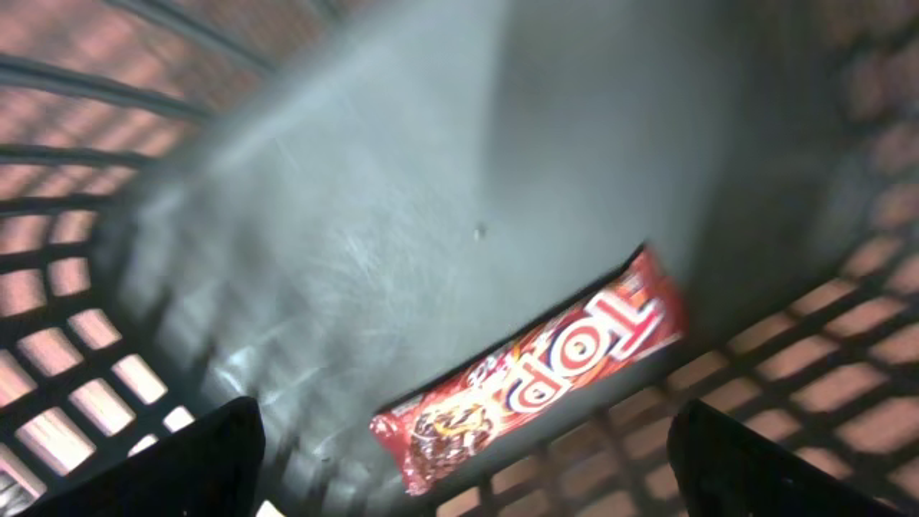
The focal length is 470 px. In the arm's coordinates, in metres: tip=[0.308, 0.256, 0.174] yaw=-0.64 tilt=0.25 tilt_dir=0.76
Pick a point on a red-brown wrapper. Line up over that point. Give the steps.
Red-brown wrapper: at (618, 322)
Going straight down, the gripper lands at: (449, 264)
Gap right in the picture ≈ 0.084 m
Gap up in the picture ≈ -0.025 m
Picture right, in the arm's axes = (cos(yaw), sin(yaw)) = (cos(-0.64), sin(-0.64)) = (0.802, -0.597)
Picture up, in the arm's axes = (-sin(yaw), cos(yaw)) = (0.597, 0.802)
Move = gap right × picture right + gap up × picture up = 0.084 × (0.802, -0.597) + (-0.025) × (0.597, 0.802) = (0.052, -0.070) m
New position = tip + move = (0.308, 0.256) + (0.052, -0.070) = (0.360, 0.186) m
Distance to move = √(0.052² + (-0.070)²) = 0.087 m
Lined up to begin with (within 0.02 m)? 0.087 ≥ 0.02, so no
